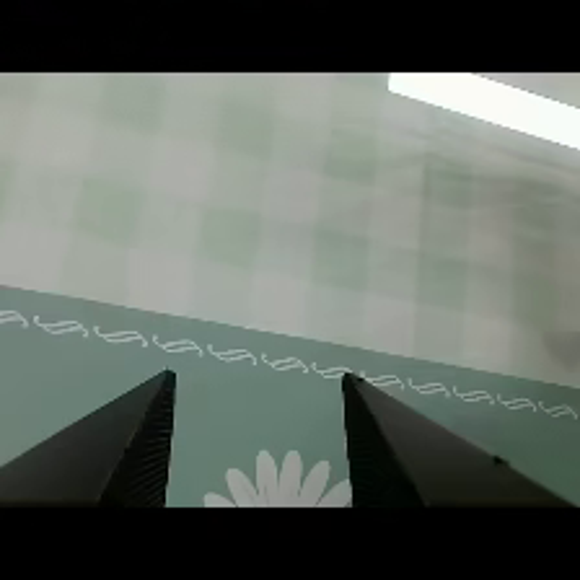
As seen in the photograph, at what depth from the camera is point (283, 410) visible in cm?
39.2

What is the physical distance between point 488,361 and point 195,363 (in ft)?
0.686

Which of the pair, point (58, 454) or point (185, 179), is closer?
point (58, 454)

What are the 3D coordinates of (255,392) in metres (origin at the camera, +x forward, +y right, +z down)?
(0.390, -0.010, 0.058)

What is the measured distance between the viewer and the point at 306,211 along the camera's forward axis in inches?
16.79

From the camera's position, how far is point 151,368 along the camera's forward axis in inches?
14.74

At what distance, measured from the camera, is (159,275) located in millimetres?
388

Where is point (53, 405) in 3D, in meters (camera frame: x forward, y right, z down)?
(0.355, -0.124, 0.060)

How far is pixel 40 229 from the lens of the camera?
1.227ft

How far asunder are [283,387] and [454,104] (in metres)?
0.261

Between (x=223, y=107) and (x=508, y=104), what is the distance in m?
0.234

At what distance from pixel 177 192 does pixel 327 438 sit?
185 mm

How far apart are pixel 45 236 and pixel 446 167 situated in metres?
0.290

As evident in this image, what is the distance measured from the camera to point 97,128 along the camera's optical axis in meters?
0.397

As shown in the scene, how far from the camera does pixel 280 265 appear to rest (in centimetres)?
41.3

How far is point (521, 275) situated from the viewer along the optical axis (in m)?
0.465

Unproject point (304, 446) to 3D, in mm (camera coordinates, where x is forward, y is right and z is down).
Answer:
(390, 21, 92)

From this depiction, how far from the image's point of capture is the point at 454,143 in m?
0.473

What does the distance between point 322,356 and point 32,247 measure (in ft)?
0.630
